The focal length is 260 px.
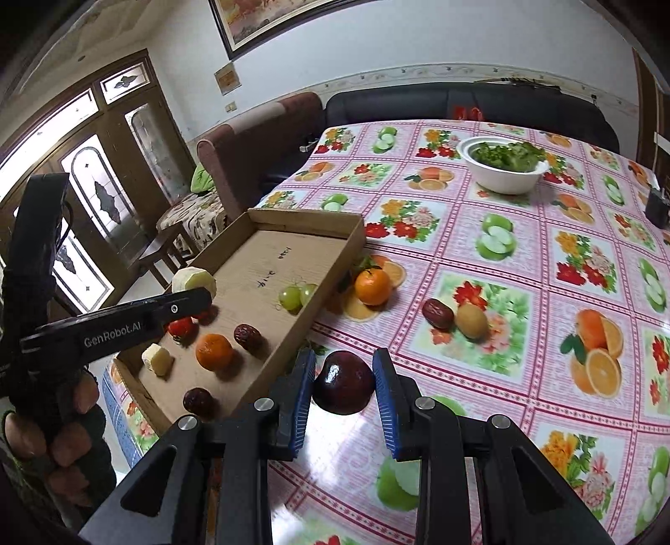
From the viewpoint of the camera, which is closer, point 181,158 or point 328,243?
point 328,243

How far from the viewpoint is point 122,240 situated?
82.46 inches

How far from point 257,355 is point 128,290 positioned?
3112 millimetres

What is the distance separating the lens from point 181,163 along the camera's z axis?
2.512 metres

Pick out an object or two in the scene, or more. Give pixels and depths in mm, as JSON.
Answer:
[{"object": "dark purple plum", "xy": [344, 388], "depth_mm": 106}, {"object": "kiwi", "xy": [471, 321], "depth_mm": 181}, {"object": "date", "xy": [438, 313], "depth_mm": 199}, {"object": "pink fruit-print cloth", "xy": [524, 260], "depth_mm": 225}]

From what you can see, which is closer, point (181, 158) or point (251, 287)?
point (251, 287)

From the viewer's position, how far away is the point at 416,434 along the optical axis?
68 millimetres

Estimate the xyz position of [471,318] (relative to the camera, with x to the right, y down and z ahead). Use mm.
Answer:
(101, 23, 182)

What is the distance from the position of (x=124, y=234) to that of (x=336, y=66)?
107.20 inches

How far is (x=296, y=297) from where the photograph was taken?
248mm

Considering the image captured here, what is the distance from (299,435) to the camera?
7.3cm

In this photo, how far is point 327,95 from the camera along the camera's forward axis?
1.525m

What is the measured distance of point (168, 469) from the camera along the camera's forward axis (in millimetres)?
48

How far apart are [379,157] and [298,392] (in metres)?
0.489

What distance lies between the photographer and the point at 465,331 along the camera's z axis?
0.609 feet

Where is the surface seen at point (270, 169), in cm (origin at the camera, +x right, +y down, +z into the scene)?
(-42.8, -71.2, 138.9)

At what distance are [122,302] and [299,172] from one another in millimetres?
2837

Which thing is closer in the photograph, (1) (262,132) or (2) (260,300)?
(2) (260,300)
